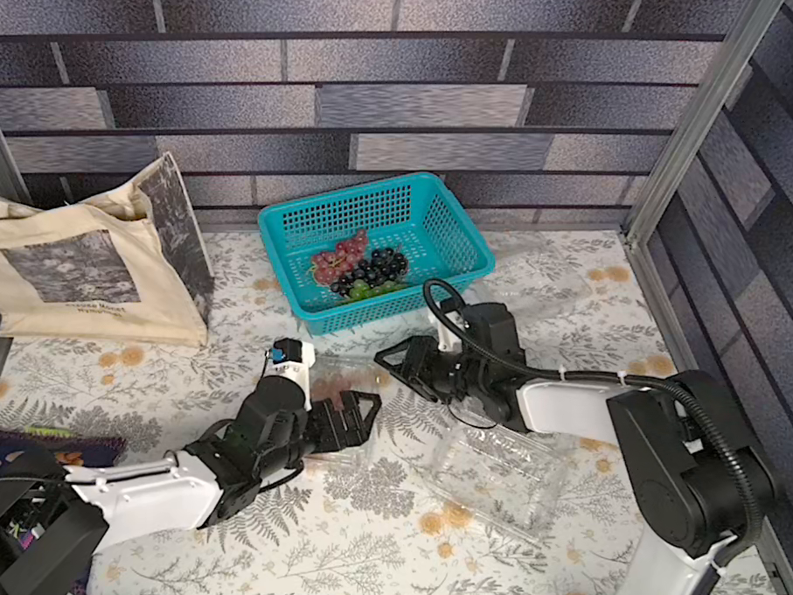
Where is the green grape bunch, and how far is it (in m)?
(359, 290), 1.083 m
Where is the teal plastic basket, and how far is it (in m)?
(344, 258), 1.147 m
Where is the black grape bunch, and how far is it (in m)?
(382, 264), 1.128 m
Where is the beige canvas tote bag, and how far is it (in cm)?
(132, 262), 94.8 cm
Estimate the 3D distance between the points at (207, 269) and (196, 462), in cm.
51.9
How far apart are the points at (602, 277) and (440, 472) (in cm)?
51.1
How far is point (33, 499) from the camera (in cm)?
50.8
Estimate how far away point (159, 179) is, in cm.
90.1
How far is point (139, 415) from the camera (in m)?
0.986
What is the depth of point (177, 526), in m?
0.604
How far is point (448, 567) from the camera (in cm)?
84.4
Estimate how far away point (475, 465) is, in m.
0.933
